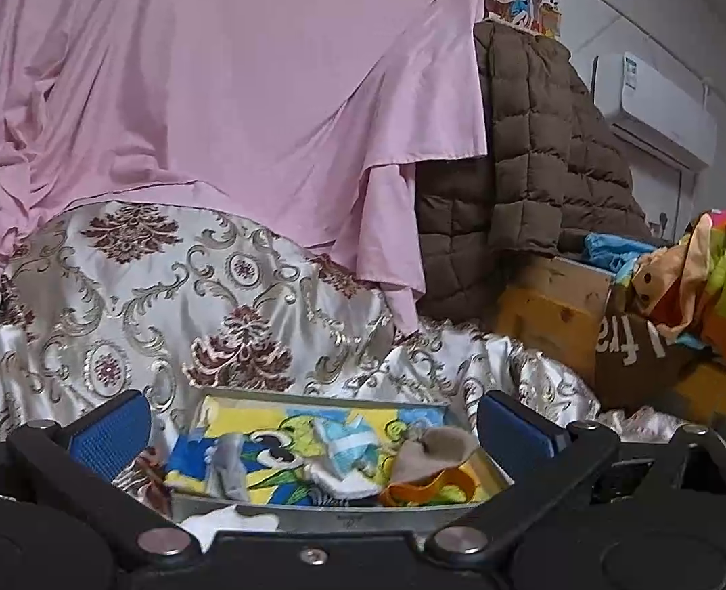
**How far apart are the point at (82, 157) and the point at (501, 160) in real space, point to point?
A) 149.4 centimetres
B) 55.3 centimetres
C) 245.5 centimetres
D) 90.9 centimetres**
D)

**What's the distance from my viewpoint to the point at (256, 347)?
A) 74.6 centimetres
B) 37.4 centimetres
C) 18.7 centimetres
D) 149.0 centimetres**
A)

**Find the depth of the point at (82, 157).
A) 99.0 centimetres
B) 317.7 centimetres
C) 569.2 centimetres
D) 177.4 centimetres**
A)

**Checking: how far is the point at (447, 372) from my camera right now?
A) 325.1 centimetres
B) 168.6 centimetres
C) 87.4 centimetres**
C)

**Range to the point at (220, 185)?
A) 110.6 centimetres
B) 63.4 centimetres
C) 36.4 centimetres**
A)

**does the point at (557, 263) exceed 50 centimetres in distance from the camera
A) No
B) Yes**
B)

